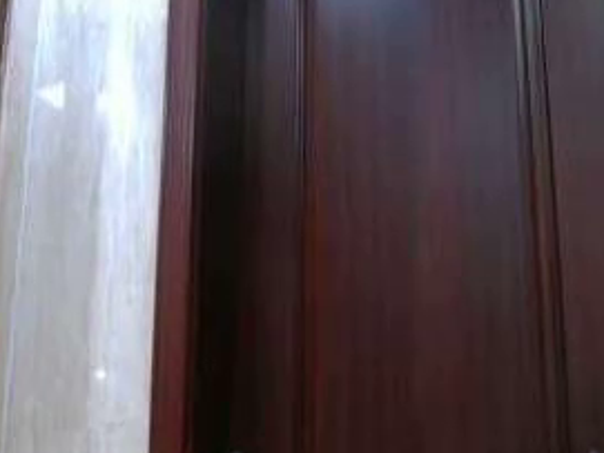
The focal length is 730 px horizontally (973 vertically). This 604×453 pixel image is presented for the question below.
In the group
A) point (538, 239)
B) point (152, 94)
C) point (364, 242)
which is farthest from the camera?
point (152, 94)

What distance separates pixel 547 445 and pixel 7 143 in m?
1.11

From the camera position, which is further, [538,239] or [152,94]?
[152,94]

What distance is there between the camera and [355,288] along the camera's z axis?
1155 mm

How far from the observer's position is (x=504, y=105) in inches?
41.93

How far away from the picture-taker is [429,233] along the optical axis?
110.0 cm

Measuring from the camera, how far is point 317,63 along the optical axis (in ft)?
4.20

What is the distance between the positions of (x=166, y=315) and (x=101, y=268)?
202 mm

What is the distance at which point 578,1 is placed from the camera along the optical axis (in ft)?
3.34

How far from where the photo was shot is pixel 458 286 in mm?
1057

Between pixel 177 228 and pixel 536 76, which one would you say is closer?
pixel 536 76

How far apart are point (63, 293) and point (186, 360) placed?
0.33 m

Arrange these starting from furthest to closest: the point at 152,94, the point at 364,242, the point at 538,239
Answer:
the point at 152,94
the point at 364,242
the point at 538,239

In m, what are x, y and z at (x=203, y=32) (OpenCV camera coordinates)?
(-0.168, -0.255, 1.292)

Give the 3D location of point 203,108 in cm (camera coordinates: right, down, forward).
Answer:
(-16.5, -15.3, 127.2)

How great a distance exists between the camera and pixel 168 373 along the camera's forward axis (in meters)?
1.18

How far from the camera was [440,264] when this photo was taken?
1.08 m

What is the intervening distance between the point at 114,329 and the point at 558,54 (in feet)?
2.66

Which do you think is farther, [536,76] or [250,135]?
[250,135]

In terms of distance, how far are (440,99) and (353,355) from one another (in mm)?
333

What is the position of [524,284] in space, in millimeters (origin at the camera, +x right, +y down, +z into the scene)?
(316, 61, 997)

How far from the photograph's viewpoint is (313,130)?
1.26 meters

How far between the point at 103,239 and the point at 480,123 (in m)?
0.69
